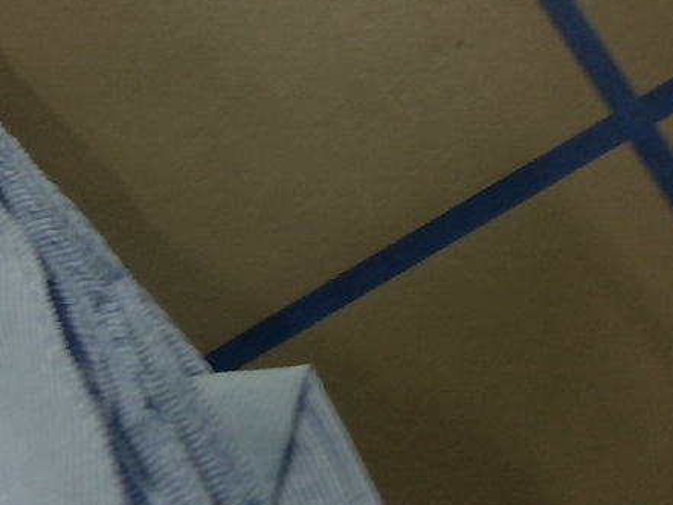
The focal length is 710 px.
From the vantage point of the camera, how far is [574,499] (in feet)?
0.741

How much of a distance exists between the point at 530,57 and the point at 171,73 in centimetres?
12.5

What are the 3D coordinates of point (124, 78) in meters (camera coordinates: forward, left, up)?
(0.253, 0.077, 0.063)

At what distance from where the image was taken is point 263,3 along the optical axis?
0.249 meters

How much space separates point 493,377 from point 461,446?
2.4cm

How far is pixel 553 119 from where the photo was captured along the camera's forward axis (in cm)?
23.4

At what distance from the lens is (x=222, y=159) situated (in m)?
0.247

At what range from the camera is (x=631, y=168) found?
230 mm

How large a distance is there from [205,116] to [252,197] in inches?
1.35

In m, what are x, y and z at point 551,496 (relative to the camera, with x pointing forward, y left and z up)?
(0.227, -0.068, -0.077)

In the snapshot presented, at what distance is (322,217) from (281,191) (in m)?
0.017

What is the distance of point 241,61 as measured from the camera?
248 mm

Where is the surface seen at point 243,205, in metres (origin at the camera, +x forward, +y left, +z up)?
(0.245, 0.032, 0.017)

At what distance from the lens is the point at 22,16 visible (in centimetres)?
26.1

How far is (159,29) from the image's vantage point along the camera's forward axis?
0.253 m

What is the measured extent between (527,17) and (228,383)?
0.518ft

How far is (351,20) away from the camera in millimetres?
245

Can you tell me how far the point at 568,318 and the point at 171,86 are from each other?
158 mm
